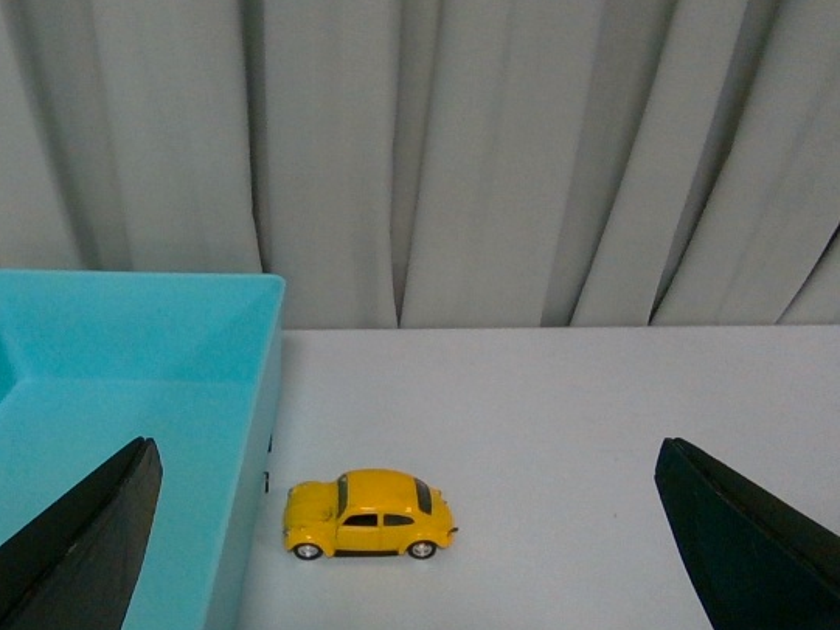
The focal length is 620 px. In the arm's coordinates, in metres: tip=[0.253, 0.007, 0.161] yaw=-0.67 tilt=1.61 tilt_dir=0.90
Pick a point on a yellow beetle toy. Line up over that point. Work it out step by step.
Yellow beetle toy: pixel (368, 514)
Going straight down, the gripper lands: below the picture
Gap right in the picture ≈ 0.012 m
Gap up in the picture ≈ 0.180 m
Picture right, in the arm's axes = (cos(yaw), sin(yaw)) = (cos(-0.67), sin(-0.67)) = (0.784, -0.621)
Picture up, in the arm's axes = (-sin(yaw), cos(yaw)) = (0.621, 0.784)
Move = gap right × picture right + gap up × picture up = 0.012 × (0.784, -0.621) + 0.180 × (0.621, 0.784) = (0.121, 0.134) m
New position = tip + move = (0.253, 0.007) + (0.121, 0.134) = (0.374, 0.141) m
Distance to move = √(0.121² + 0.134²) = 0.181 m
Lined up to begin with (within 0.02 m)? 0.181 ≥ 0.02, so no
